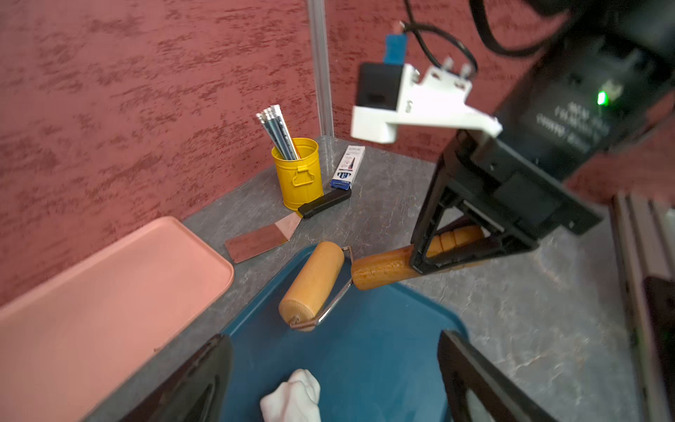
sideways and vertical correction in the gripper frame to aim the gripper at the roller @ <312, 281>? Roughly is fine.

left 2 centimetres, then down 8 centimetres

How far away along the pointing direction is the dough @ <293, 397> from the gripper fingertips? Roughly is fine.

~6 centimetres

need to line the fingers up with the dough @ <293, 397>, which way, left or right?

left

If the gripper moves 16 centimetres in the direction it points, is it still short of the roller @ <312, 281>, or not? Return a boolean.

false

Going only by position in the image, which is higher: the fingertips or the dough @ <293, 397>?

the fingertips

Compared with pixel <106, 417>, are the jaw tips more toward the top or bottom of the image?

top

